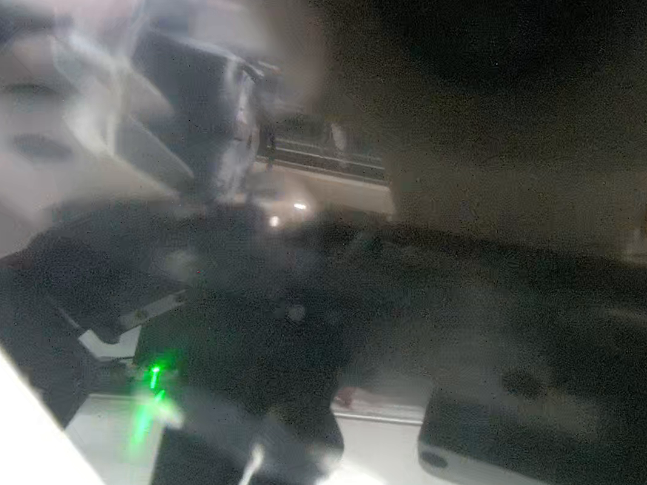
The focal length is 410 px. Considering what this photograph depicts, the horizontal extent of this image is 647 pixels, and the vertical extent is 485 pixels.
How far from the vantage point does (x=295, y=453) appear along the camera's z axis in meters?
0.08

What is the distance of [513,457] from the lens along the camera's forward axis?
0.06 metres

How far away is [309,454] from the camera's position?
0.278 feet

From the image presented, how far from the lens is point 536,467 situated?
59 mm
